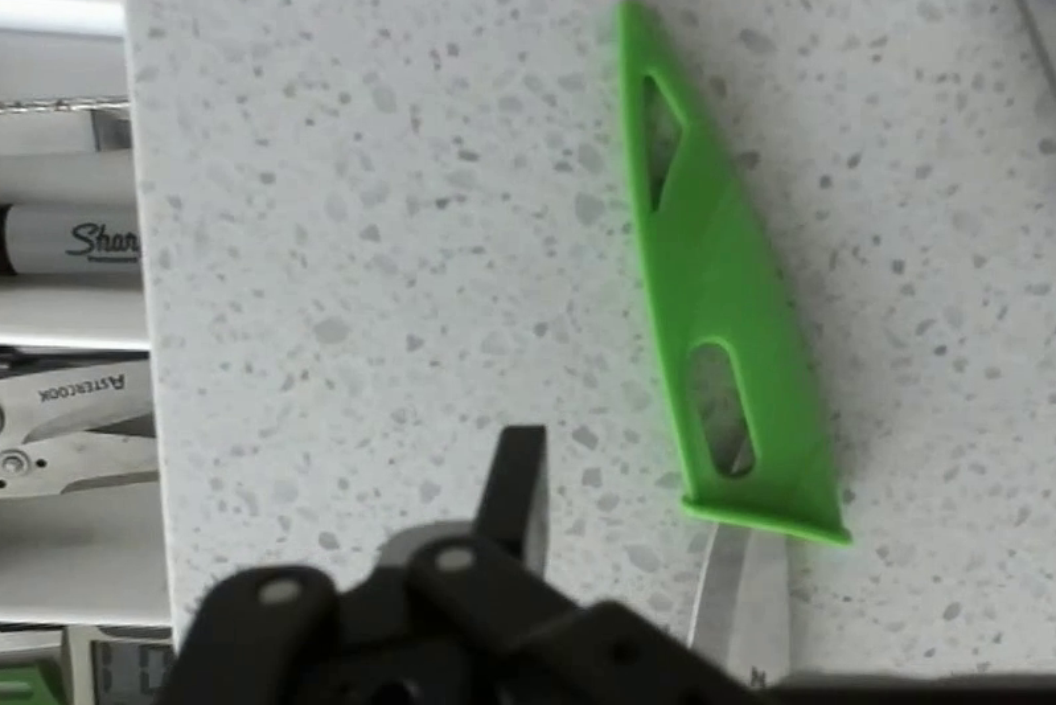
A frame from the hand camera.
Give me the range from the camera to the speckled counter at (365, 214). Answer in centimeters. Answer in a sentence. Measured from the camera, the speckled counter at (365, 214) is 16.7 centimeters away.
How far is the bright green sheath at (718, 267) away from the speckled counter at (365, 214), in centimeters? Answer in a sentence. The distance of the bright green sheath at (718, 267) from the speckled counter at (365, 214) is about 6.1 centimeters.
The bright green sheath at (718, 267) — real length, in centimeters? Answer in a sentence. Measured end to end, the bright green sheath at (718, 267) is approximately 8.4 centimeters.
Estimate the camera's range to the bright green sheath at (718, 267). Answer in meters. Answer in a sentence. The depth of the bright green sheath at (718, 267) is 0.168 meters.
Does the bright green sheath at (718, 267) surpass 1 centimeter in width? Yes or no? Yes.
